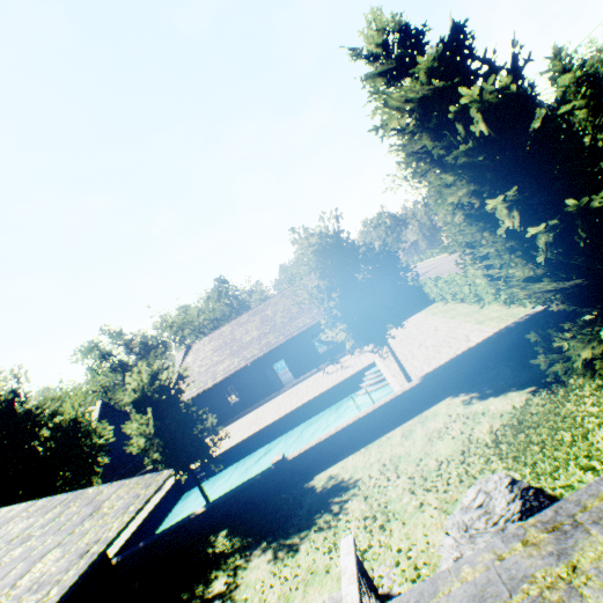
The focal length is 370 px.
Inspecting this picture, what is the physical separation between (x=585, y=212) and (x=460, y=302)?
62.3 ft

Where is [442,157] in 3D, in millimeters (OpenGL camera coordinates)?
(3354, 3409, -8435)

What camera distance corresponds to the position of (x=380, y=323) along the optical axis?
46.3 ft

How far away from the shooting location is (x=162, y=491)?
23.4m

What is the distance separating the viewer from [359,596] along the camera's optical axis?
5570 millimetres

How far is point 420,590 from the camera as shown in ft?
8.47

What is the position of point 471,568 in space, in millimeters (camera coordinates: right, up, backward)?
(1113, -1732, -2478)

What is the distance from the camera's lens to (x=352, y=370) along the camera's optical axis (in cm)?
2420

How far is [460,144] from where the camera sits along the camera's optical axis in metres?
7.88

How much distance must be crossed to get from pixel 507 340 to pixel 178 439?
1215 centimetres

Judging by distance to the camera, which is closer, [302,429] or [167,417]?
[167,417]

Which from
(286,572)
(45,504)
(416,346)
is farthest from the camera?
(416,346)

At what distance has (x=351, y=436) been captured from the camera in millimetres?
13283

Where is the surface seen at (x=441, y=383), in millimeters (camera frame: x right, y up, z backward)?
(4938, -2853, -12993)

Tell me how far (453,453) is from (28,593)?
847 cm

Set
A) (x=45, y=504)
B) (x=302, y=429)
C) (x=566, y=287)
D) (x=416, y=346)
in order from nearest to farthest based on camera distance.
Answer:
(x=566, y=287)
(x=45, y=504)
(x=416, y=346)
(x=302, y=429)

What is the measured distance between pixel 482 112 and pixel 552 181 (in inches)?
81.1

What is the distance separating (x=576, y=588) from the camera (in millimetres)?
1885

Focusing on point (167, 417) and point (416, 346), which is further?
point (416, 346)

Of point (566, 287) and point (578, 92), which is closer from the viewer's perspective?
point (566, 287)

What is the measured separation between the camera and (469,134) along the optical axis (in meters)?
8.06

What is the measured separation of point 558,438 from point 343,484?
19.7ft

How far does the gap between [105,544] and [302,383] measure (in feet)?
80.1
